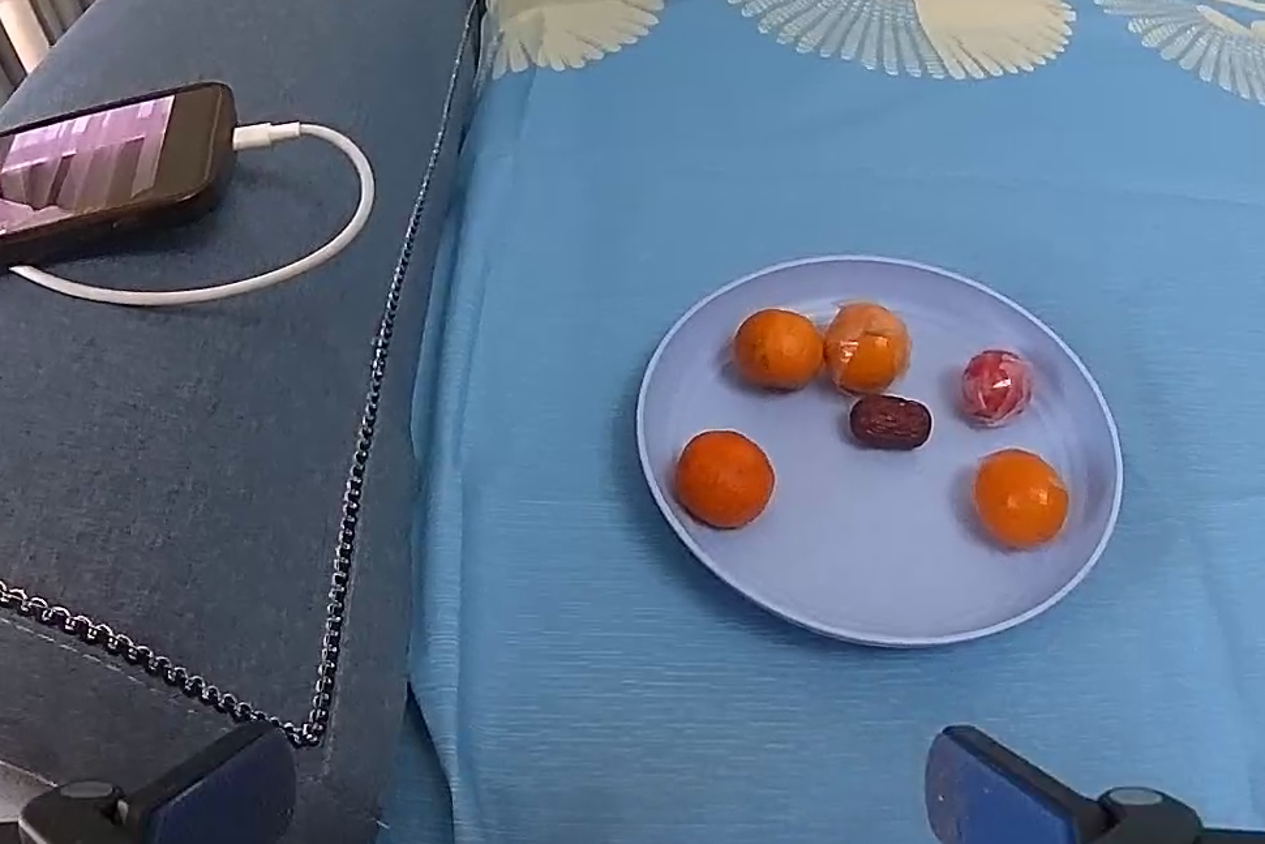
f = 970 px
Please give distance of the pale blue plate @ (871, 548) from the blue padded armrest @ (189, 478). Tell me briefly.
Just about 9.9 inches.
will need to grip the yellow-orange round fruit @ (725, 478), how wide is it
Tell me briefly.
Approximately 1.5 inches.
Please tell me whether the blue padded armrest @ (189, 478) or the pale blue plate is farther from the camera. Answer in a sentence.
The pale blue plate is further away.
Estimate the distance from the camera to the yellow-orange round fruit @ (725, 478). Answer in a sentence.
The depth is 14.5 inches.
